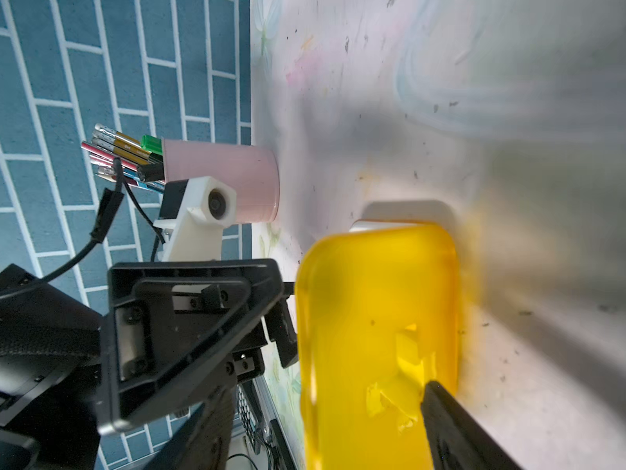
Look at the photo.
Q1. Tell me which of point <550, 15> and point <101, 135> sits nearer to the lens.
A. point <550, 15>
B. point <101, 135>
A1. A.

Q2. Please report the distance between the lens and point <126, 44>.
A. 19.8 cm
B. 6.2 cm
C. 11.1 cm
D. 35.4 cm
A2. D.

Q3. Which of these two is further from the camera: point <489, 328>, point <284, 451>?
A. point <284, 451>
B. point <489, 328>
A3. A.

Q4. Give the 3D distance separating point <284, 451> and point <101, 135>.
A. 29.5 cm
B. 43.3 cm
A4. B.

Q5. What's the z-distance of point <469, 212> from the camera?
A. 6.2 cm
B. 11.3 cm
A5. B.

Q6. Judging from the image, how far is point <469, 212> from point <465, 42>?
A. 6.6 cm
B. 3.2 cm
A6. A.

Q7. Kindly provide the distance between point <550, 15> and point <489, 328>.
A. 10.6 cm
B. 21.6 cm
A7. A.

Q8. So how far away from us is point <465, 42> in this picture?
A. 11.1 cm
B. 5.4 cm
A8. A.

